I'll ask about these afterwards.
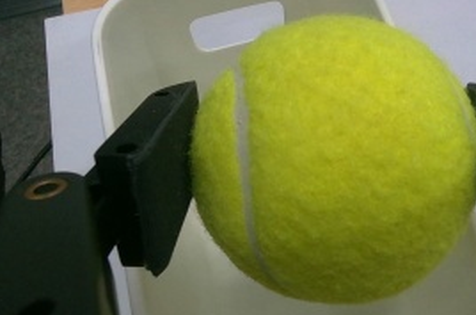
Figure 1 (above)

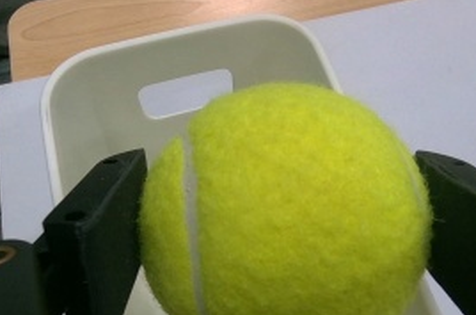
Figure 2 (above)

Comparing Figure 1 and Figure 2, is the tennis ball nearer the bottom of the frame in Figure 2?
yes
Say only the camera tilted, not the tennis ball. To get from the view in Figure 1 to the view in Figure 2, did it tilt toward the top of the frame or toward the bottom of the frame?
toward the top of the frame
